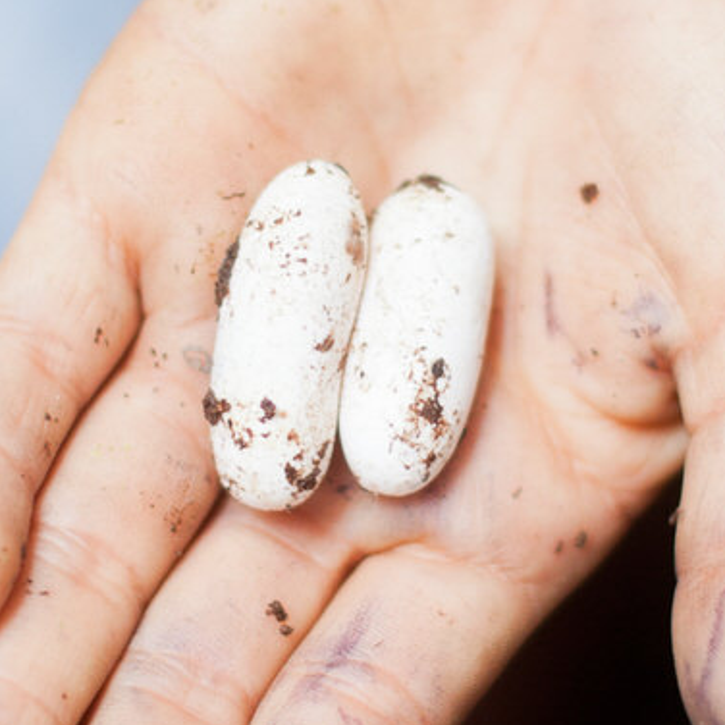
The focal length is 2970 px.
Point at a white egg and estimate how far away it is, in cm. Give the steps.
Location: (284, 334)
Opposite edges: (257, 506), (317, 162)
Apparent size = √((317 − 257)² + (506 − 162)²) = 349 px
Physical size ≈ 3.3 cm
Distance = focal length × physical size / apparent size = 2970 × 3.3 / 349 = 28.1 cm
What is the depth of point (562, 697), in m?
0.555
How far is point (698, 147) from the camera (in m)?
0.265
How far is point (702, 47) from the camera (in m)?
0.267
